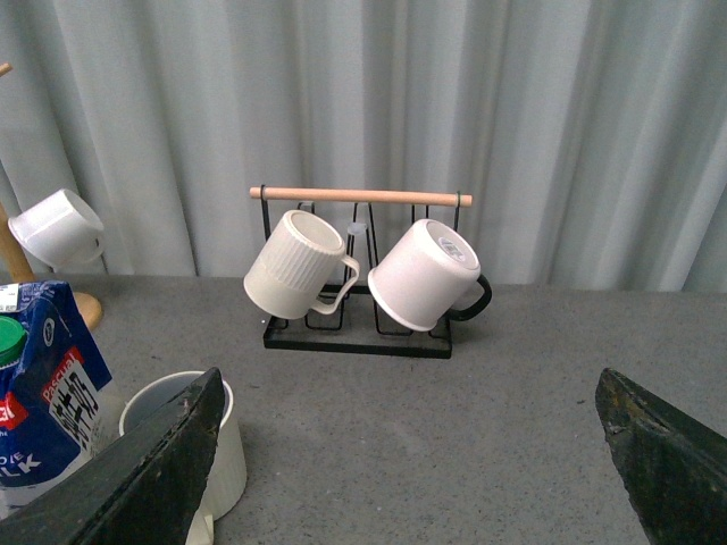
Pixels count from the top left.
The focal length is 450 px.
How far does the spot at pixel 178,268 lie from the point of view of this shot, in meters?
around 0.697 m
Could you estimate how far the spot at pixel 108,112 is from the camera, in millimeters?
around 554 mm
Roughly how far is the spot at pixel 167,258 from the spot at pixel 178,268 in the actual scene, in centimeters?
around 2.3 cm
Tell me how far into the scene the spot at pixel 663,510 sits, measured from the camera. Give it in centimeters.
around 7.9 cm
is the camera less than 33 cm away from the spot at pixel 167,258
nope
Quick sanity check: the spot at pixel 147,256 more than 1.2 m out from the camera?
nope
